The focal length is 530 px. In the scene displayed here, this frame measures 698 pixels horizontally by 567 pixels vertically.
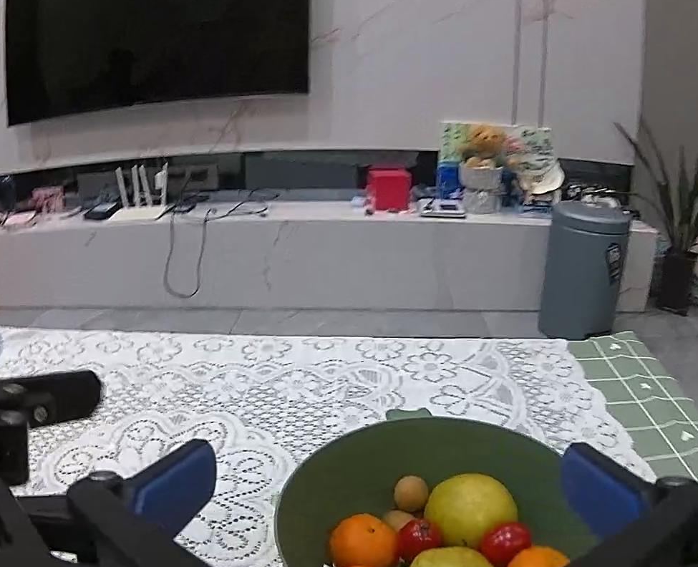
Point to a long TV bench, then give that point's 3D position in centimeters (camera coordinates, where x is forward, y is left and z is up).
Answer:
(255, 259), at (171.1, 29.9, 7.8)

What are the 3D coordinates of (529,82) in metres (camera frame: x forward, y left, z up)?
(1.727, -0.621, 0.717)

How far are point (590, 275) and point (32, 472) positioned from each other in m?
1.434

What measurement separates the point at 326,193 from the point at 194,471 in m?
1.845

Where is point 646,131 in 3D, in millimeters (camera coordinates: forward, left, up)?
(1731, -1097, 589)

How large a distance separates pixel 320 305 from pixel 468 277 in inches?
19.23

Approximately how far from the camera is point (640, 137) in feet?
5.727

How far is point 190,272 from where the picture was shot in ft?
5.681

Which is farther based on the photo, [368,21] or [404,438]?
[368,21]

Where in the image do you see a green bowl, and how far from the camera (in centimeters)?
(470,445), 36.3 centimeters

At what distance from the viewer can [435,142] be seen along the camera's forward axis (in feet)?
5.988

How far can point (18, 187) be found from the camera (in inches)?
78.22

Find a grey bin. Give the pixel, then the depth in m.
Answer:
(585,266), 1.433 m

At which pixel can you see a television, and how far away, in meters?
[162,8], 1.592 meters

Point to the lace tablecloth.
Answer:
(255, 388)

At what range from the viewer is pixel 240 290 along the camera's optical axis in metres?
1.748

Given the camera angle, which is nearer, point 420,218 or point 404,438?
point 404,438

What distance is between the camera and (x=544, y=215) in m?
1.690

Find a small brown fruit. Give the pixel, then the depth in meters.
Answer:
(411,492), 0.358 meters

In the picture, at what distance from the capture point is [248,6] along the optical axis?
1586mm

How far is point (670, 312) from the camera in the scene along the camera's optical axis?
5.682ft

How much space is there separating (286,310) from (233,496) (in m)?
1.366

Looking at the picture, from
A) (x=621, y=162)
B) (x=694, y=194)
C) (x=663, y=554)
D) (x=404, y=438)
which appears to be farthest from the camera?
(x=621, y=162)
